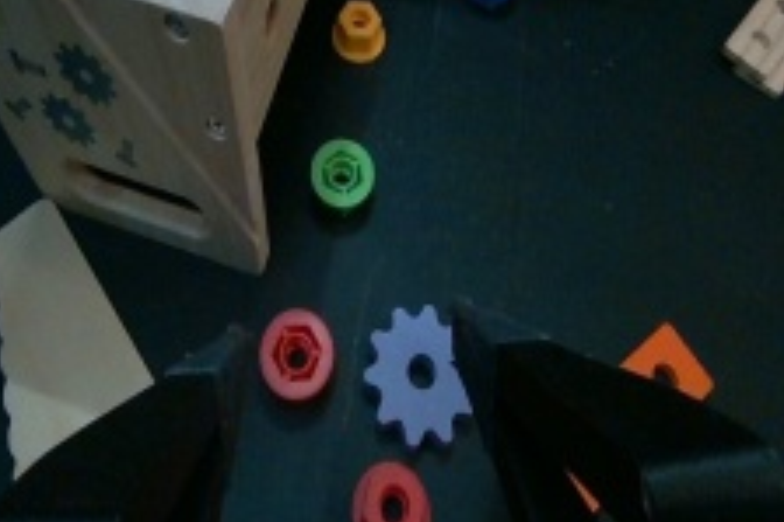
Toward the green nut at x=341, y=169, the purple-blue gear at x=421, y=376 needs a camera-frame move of 3.6 cm to the left, 7.3 cm up and 3.3 cm forward.
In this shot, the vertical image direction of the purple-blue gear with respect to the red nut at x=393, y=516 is up.
